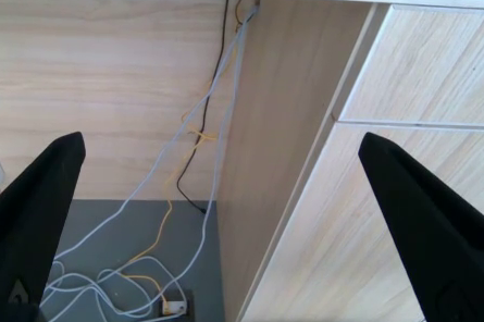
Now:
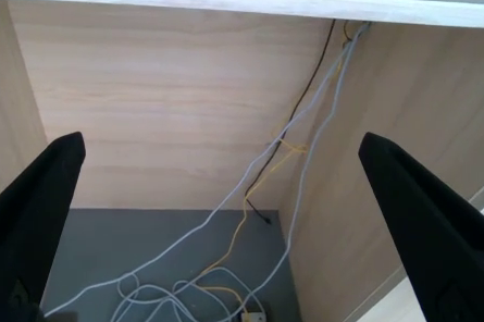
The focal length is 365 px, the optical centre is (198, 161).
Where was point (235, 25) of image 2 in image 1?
[128, 11]
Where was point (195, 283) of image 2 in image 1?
[120, 271]
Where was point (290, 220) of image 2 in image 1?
[220, 210]
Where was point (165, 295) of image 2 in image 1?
[88, 283]
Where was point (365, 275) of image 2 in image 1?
[250, 262]
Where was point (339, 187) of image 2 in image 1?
[241, 174]
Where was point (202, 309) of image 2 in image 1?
[124, 297]
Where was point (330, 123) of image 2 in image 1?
[237, 110]
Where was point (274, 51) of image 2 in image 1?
[174, 37]
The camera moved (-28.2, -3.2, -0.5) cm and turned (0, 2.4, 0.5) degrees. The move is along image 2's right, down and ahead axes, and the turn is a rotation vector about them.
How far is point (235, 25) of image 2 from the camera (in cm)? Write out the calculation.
Same point in image 1: (128, 11)
Lens distortion: small
With the camera's turn undone = (128, 11) rotated by (0, -2.4, -0.5) degrees = (111, 10)
Parallax in x = 111 − 235 = -124 px
Pixels from centre = 111 − 198 = -87 px
Depth = (focal length × move right − pixels from centre × move ahead) / parallax = (365 × (-28.2) − (-87) × (-0.5)) / (-124) = (-10293 − 43.5) / (-124) = -10336.5 / (-124) = 83.4 cm
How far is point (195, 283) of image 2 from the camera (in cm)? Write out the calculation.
Same point in image 1: (120, 271)
Lens distortion: small
With the camera's turn undone = (120, 271) rotated by (0, -2.4, -0.5) degrees = (105, 273)
Parallax in x = 105 − 195 = -90 px
Pixels from centre = 105 − 198 = -93 px
Depth = (focal length × move right − pixels from centre × move ahead) / parallax = (365 × (-28.2) − (-93) × (-0.5)) / (-90) = (-10293 − 46.5) / (-90) = -10339.5 / (-90) = 114.9 cm
